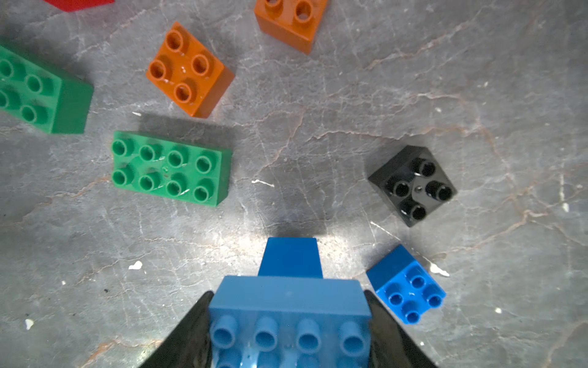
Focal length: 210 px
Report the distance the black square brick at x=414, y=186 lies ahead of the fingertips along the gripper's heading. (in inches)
1.6
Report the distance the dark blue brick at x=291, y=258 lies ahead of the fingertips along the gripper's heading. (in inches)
0.9
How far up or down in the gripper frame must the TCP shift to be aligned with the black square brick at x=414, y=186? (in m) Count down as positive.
-0.035
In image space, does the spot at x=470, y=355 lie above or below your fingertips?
below
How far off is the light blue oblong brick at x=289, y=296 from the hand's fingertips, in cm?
1.4
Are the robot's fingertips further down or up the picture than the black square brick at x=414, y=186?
down
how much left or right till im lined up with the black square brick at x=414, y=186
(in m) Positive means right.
0.070
